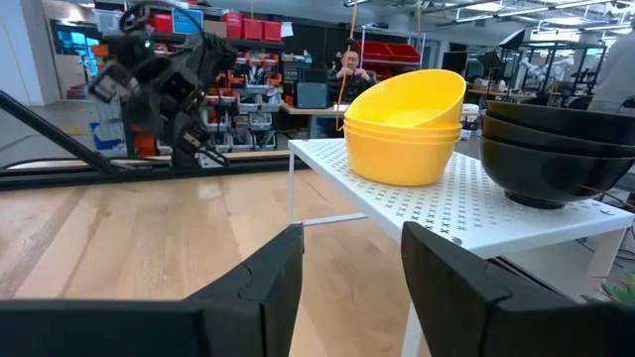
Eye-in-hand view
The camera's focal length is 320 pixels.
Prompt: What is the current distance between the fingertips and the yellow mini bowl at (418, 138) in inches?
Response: 7.6 inches

